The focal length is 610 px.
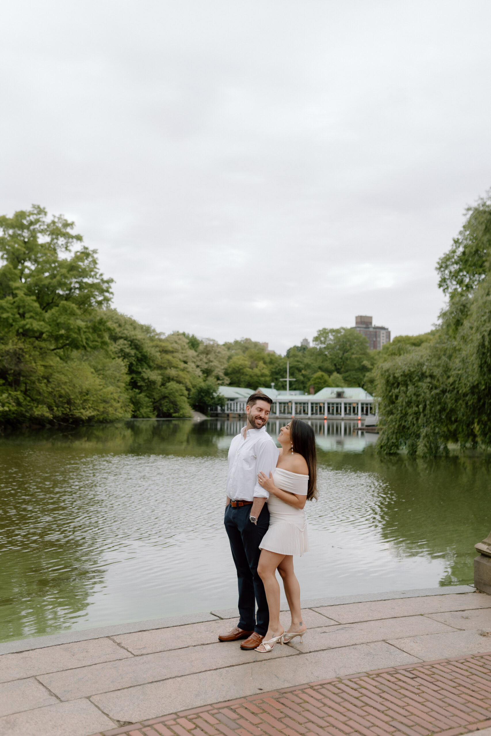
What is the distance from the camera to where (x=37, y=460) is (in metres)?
19.1

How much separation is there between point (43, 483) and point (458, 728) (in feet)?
42.9

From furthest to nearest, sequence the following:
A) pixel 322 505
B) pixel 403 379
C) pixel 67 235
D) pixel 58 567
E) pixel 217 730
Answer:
pixel 67 235
pixel 403 379
pixel 322 505
pixel 58 567
pixel 217 730

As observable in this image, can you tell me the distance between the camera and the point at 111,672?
12.0 feet

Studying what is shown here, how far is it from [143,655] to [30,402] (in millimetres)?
29038

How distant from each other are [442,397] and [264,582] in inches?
655

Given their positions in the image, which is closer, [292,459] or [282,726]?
[282,726]

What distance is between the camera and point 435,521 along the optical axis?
11.7 metres

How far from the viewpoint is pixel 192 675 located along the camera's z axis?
3.62 m

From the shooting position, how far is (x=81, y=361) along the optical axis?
4200 centimetres

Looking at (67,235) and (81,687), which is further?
(67,235)

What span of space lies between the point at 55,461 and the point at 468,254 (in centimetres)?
1509

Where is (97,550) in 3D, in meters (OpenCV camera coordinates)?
(-2.17, 2.68, 8.94)

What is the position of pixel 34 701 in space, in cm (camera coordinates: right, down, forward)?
(-113, 178, 325)

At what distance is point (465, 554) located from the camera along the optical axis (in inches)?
362

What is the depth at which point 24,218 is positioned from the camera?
31.6 meters

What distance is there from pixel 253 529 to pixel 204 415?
74728 mm

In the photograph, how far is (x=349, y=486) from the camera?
16.5m

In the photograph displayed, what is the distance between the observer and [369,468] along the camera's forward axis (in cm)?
2050

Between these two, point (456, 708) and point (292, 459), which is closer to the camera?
point (456, 708)

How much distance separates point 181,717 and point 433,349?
1921cm

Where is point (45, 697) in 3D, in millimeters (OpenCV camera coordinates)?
(-1087, 1788, 3311)

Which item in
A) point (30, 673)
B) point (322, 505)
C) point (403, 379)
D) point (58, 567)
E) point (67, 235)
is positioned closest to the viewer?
point (30, 673)
